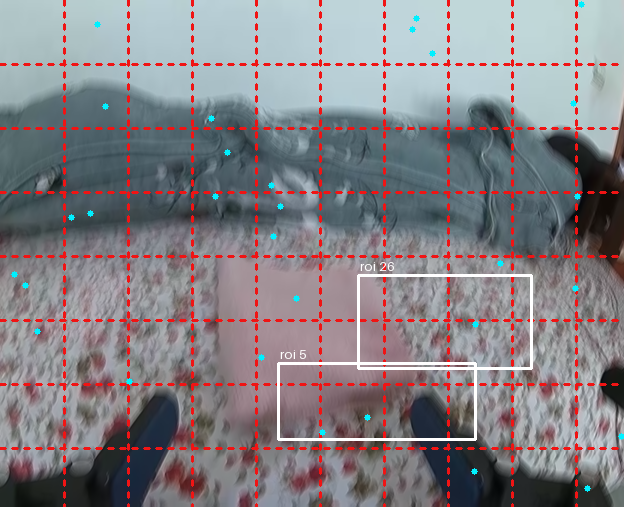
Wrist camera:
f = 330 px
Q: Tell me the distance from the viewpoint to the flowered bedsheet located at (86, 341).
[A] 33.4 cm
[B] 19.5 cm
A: A
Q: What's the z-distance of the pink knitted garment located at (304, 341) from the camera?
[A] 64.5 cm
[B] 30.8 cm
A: B
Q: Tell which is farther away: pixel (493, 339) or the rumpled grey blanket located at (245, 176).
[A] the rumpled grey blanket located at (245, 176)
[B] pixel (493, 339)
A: A
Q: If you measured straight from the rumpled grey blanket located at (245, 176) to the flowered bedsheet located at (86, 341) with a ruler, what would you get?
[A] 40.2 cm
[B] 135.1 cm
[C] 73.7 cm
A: A
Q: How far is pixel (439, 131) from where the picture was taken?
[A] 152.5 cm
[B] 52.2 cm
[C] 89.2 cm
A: C
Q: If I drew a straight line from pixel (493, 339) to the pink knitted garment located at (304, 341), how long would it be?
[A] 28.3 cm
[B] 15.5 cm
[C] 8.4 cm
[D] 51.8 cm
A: A
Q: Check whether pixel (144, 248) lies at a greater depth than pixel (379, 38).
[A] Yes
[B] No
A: B
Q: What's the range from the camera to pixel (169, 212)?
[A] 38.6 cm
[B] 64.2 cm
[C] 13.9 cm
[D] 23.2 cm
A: B
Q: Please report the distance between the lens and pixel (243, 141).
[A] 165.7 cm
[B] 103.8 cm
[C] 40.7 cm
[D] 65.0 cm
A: D
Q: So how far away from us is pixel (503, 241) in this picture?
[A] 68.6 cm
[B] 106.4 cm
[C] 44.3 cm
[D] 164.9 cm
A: A
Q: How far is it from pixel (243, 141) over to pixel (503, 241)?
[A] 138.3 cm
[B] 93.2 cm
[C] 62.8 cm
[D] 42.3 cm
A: C
